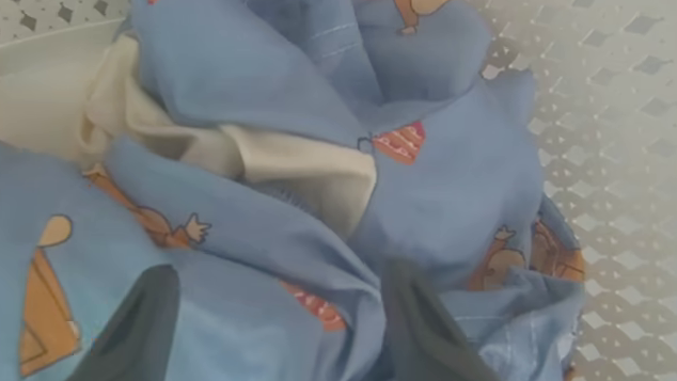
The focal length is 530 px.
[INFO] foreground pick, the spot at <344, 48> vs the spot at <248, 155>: the spot at <248, 155>
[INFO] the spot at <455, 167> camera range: 17.2 centimeters
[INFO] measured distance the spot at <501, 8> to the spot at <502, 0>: 0.3 centimeters
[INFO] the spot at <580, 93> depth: 18.8 centimeters
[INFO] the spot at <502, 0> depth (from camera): 17.7 centimeters
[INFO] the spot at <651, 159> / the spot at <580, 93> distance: 3.1 centimeters
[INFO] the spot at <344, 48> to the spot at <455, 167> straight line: 5.3 centimeters
